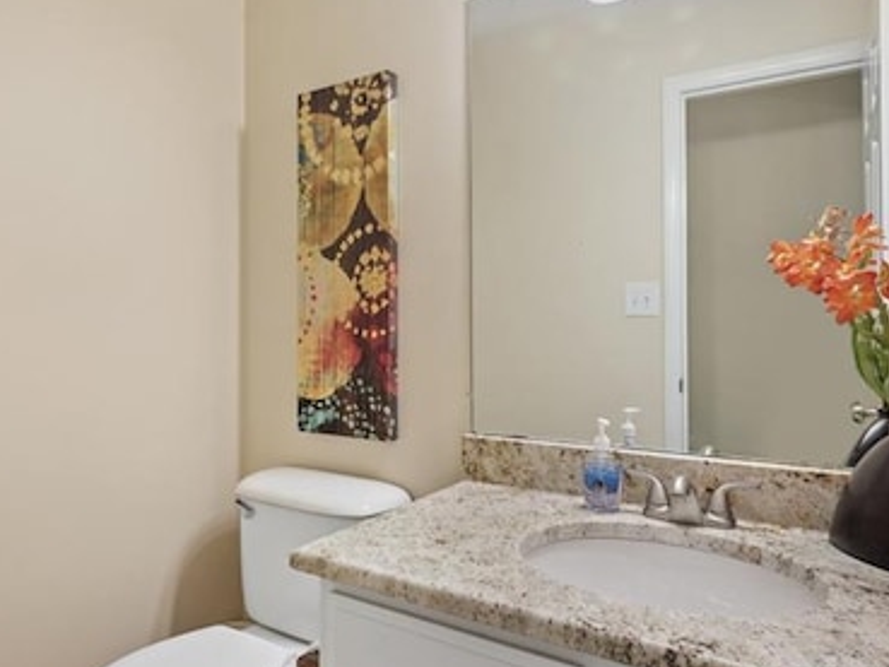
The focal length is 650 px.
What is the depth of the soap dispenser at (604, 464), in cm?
117.3
